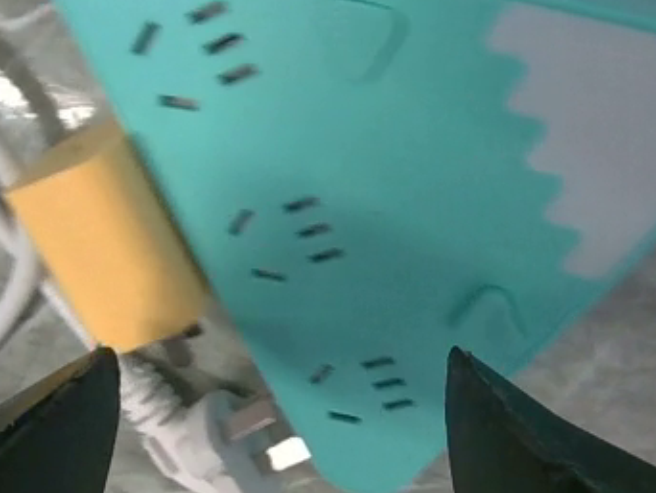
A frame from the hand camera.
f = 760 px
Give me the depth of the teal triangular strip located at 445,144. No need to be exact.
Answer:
6 in.
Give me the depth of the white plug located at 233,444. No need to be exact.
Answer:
8 in.
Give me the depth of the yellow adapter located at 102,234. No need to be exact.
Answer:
6 in.
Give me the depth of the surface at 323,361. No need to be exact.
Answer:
7 in.
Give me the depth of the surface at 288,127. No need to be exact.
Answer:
6 in.
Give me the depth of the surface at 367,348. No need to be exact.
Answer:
7 in.
